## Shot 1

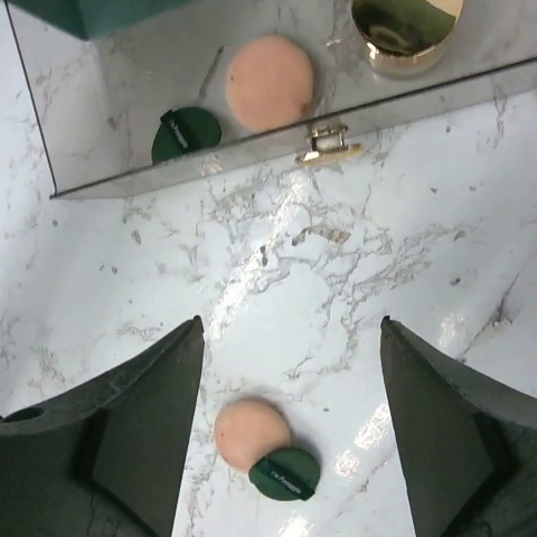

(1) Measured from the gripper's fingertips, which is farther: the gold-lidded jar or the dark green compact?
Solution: dark green compact
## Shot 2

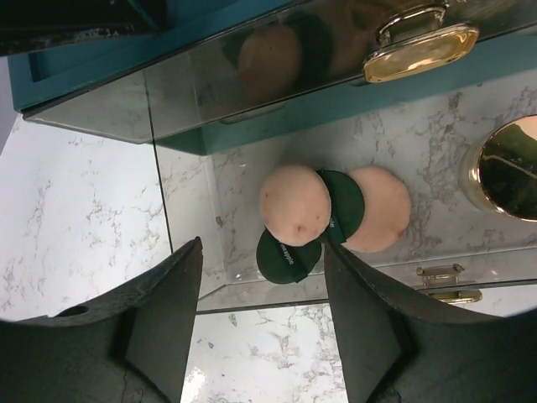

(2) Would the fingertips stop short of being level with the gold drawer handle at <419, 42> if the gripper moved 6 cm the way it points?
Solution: no
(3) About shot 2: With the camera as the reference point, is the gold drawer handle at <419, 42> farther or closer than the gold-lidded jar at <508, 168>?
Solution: closer
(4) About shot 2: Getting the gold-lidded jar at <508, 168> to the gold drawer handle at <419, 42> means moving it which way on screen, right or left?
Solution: left
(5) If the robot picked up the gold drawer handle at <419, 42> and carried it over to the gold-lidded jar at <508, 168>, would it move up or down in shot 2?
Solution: down
